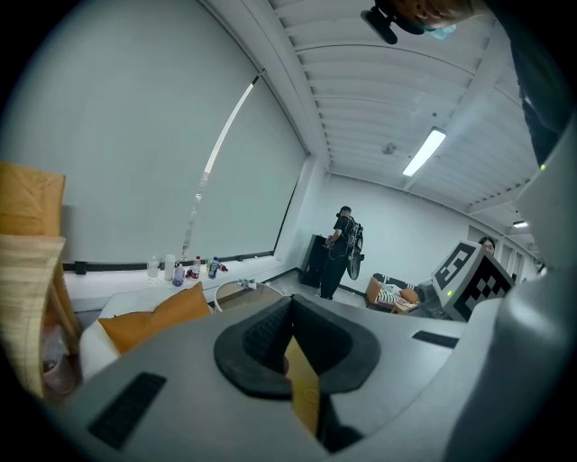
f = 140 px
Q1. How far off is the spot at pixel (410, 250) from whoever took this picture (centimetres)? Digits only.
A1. 274.7

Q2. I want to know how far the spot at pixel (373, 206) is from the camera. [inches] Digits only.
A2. 123.8

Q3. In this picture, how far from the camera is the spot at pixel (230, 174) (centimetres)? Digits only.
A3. 126.3

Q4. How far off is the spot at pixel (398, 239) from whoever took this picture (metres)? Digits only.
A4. 2.881

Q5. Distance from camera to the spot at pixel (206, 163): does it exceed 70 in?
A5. nope

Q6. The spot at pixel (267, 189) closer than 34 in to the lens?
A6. nope

